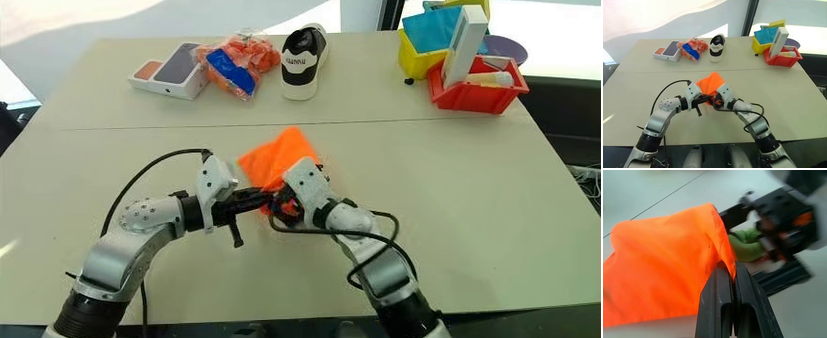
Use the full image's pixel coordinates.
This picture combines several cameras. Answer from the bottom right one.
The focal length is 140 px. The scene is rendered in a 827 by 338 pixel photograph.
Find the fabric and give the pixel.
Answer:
(662, 272)

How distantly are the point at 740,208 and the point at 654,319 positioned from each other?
141 millimetres

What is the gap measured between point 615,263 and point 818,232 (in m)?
0.199

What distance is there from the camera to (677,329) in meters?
0.126

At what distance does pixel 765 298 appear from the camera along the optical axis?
6.4 centimetres

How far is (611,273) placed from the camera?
0.497ft

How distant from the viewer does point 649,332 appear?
0.129m

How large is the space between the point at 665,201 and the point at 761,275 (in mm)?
275

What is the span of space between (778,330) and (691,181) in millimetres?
400

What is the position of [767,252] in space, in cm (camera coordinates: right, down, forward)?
(5.1, -0.1, 13.3)

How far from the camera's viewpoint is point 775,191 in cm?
11.9

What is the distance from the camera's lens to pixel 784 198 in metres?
0.108

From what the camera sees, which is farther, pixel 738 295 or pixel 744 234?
pixel 744 234

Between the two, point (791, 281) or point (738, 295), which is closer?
point (738, 295)

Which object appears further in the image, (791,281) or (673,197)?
(673,197)

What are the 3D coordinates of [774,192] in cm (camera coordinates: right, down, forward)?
(5.2, -5.3, 11.7)

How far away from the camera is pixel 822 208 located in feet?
0.305

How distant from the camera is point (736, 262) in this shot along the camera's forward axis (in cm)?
8.3
